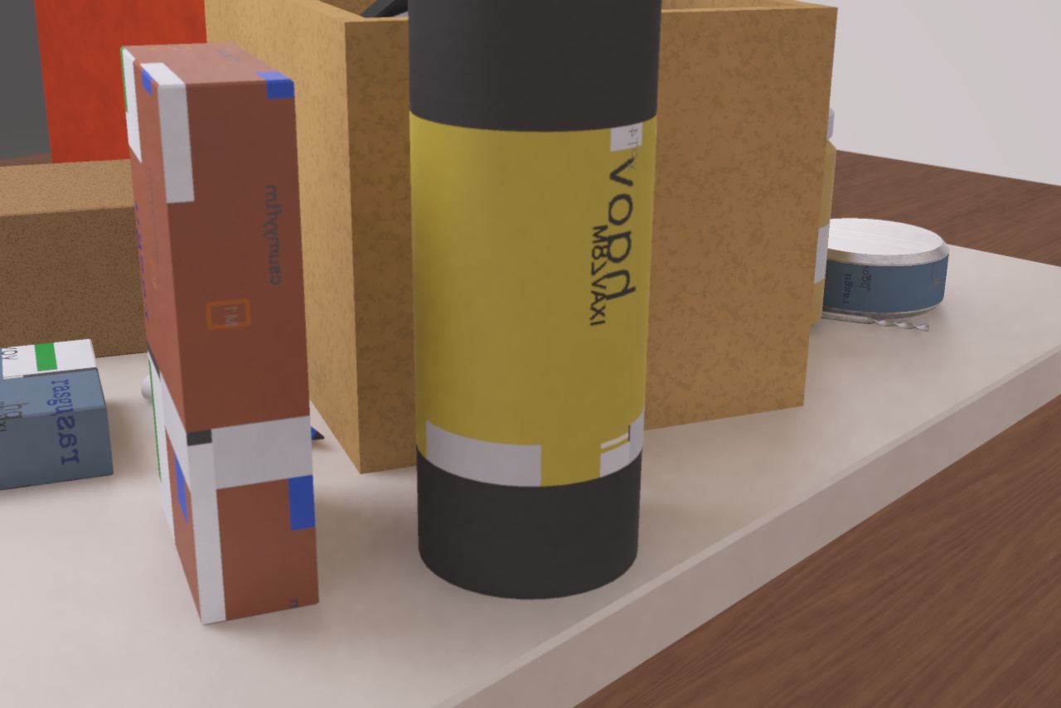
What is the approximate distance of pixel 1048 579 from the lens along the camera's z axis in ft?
7.171

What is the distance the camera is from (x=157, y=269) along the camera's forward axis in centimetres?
40.5

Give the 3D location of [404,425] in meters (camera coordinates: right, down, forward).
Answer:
(-0.048, 0.028, 0.516)

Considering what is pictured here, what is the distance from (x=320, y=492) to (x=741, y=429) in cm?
17.9

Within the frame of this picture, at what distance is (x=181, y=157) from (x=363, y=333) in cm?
14.5

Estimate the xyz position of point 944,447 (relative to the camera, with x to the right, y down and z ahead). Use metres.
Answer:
(0.182, 0.041, 0.588)

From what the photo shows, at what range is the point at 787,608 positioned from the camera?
2.087 meters

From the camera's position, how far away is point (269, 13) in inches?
22.43

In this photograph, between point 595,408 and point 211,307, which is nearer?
point 211,307

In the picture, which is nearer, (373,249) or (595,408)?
(595,408)

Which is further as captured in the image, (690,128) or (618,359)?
(690,128)

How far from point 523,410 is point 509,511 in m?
0.034

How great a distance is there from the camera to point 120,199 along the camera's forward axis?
0.627 meters

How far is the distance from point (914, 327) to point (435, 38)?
0.385m

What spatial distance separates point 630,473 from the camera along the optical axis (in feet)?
1.422

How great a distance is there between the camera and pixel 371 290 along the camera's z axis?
493 mm

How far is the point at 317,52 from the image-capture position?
1.634ft
